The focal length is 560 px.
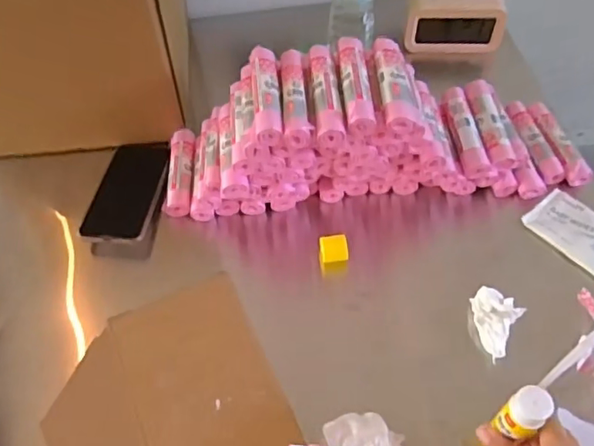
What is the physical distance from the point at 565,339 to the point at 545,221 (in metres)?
0.14

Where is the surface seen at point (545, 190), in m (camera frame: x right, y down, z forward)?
(0.305, -0.040, 0.702)

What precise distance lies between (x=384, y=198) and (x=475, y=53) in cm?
31.1

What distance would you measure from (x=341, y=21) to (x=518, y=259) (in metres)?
0.41

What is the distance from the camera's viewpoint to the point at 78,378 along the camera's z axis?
0.57 m

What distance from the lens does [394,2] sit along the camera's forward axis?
3.203ft

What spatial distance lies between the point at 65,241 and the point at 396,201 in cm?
42.7

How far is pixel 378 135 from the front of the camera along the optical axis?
0.59 metres

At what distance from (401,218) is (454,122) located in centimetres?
14.4

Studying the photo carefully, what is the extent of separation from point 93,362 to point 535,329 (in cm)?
50.6

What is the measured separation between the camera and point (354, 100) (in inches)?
22.49

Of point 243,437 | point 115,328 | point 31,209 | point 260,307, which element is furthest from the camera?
point 260,307

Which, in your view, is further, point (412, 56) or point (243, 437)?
point (412, 56)

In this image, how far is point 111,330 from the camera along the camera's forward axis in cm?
61.5

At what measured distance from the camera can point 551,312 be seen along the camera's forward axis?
0.67m

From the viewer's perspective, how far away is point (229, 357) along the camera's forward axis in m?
0.60

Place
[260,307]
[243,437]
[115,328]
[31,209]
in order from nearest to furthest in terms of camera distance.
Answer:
1. [243,437]
2. [115,328]
3. [31,209]
4. [260,307]

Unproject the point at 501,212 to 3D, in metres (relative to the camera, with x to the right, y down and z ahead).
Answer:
(0.260, -0.014, 0.724)

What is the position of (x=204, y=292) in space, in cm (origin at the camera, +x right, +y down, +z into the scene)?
(-10.8, 8.1, 65.2)

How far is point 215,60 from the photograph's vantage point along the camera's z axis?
1.00 meters

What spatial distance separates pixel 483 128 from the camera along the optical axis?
0.69 m

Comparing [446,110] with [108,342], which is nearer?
[108,342]
